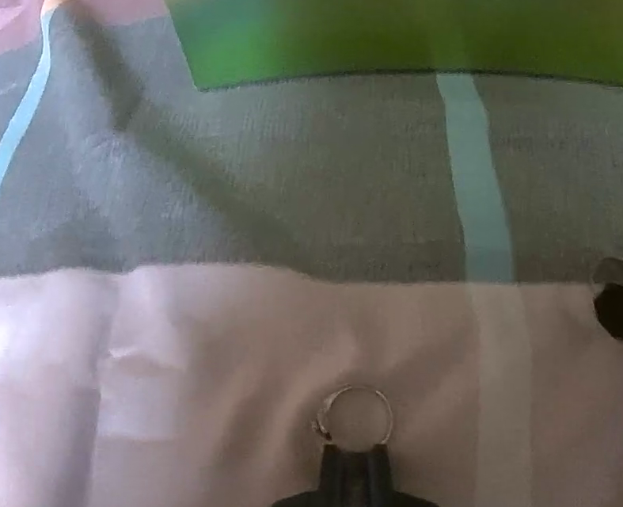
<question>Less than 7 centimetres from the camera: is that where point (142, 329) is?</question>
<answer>no</answer>
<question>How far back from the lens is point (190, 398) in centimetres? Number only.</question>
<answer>13</answer>
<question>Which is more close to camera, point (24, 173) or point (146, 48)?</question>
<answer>point (24, 173)</answer>
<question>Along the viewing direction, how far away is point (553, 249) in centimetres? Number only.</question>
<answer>14</answer>
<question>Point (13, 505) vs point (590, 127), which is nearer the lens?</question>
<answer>point (13, 505)</answer>
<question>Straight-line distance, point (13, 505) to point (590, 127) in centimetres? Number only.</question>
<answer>24</answer>
